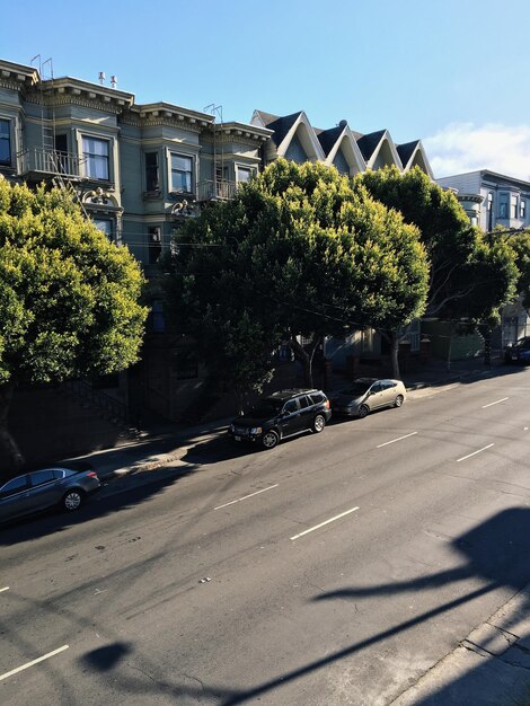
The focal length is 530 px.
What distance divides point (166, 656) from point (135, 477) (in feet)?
37.4

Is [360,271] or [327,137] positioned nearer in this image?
[360,271]

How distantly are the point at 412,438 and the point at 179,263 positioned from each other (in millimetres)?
11358

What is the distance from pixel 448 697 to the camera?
6.39m

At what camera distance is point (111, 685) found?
687cm

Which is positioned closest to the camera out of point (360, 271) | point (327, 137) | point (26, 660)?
point (26, 660)

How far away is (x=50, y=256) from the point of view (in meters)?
15.2

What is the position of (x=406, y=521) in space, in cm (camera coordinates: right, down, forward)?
(315, 375, 1176)

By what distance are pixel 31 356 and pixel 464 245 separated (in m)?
23.5

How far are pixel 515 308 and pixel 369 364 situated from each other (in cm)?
2131

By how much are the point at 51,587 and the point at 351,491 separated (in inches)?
297

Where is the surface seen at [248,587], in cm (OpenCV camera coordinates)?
(-29, 410, 927)

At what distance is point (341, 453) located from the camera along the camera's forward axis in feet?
59.6

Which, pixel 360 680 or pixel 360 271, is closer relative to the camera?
pixel 360 680

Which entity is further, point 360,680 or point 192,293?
point 192,293

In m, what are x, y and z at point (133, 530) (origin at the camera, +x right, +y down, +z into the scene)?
(-3.13, 4.24, 12.62)

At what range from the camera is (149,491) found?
1630 cm

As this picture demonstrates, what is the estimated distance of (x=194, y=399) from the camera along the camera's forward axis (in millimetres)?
26859

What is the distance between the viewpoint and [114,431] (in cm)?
2284

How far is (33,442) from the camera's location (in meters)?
21.1

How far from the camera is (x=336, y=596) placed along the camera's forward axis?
877 cm

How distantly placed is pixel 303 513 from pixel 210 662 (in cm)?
573

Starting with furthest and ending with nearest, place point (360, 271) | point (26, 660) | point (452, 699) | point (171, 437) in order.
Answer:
1. point (171, 437)
2. point (360, 271)
3. point (26, 660)
4. point (452, 699)
